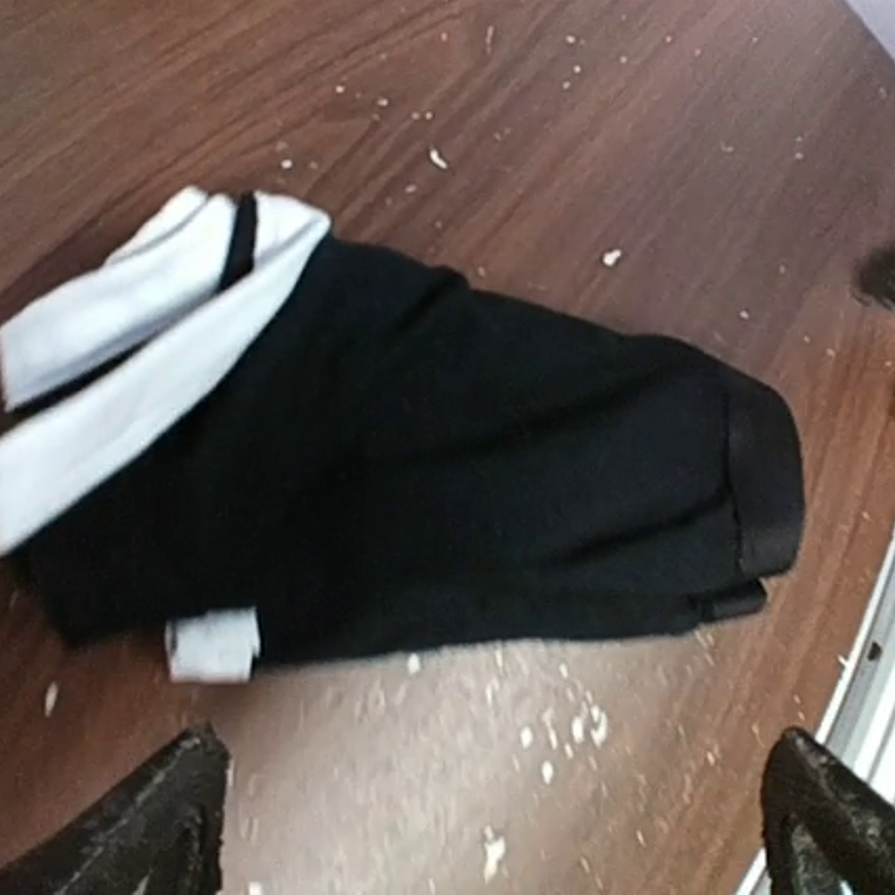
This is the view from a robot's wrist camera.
Tool tip moves 7.3 inches along its heading. Still short of the black cloth at pixel (433, 463) afterwards?
a: Yes b: No

b

Left or right: which way must the jaws travel to line up with the black cloth at pixel (433, 463)?
a: right b: left

b

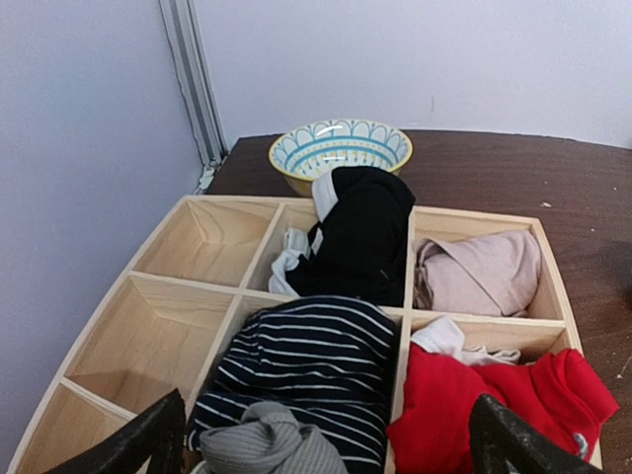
Tool tip moves 6 inches along its heading. Still short of the patterned bowl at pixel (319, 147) afterwards?
a: Yes b: No

a

Left or right: which way must the jaws travel to line up with the patterned bowl?
a: left b: right

a

